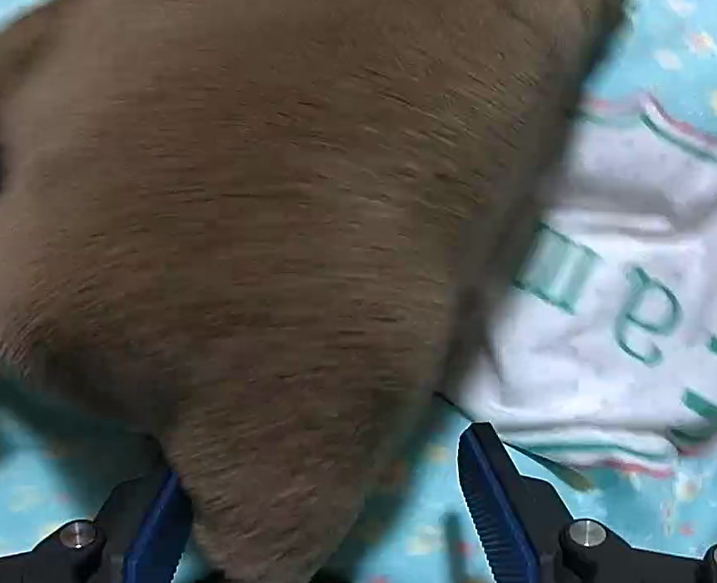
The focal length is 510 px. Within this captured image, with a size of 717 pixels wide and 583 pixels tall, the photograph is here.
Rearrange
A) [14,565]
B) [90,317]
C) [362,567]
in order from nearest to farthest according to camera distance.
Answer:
[14,565]
[90,317]
[362,567]

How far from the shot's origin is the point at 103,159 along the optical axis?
10.4 cm

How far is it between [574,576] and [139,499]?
77mm

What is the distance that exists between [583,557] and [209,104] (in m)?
0.116

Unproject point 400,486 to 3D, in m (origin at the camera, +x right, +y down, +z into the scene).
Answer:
(0.014, 0.065, 0.162)

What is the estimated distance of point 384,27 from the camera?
11.6 cm

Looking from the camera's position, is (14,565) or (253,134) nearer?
(14,565)

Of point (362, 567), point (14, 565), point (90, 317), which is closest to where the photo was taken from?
point (14, 565)

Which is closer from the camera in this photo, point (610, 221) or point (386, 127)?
point (386, 127)

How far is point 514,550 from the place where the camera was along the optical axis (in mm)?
78

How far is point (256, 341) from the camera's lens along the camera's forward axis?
0.097 meters

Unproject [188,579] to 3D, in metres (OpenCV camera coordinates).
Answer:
(-0.054, 0.093, 0.140)

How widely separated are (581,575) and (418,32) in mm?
122

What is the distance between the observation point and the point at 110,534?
0.073m

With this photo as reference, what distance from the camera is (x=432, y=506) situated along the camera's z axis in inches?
6.25

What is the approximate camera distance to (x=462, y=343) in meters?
0.181

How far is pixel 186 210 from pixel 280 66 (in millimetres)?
41

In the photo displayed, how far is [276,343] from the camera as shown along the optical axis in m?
0.097

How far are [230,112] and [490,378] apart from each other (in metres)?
0.124

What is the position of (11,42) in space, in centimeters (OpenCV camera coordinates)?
(-13.8, -10.1, 15.4)

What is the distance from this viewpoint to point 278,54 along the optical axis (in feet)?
0.367

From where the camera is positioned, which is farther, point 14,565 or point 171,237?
point 171,237
